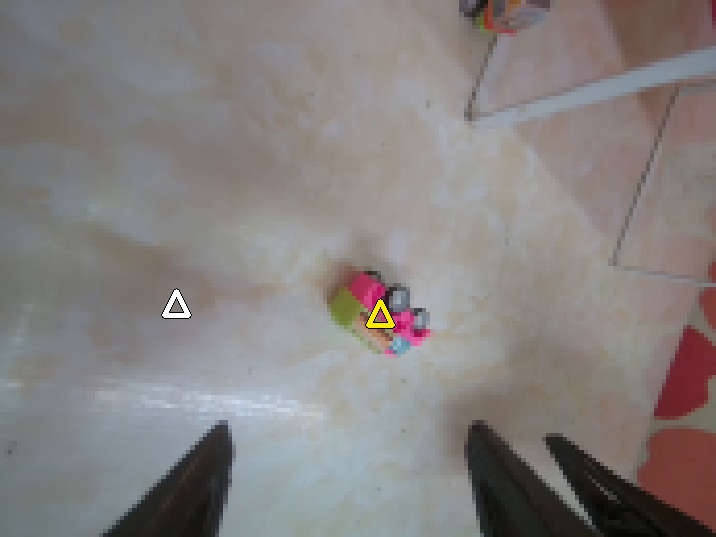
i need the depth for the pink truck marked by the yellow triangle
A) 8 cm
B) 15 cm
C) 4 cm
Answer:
B
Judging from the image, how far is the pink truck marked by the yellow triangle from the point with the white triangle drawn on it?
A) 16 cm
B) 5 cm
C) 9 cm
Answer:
C
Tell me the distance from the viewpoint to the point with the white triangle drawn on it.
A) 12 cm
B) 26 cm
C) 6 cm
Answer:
A
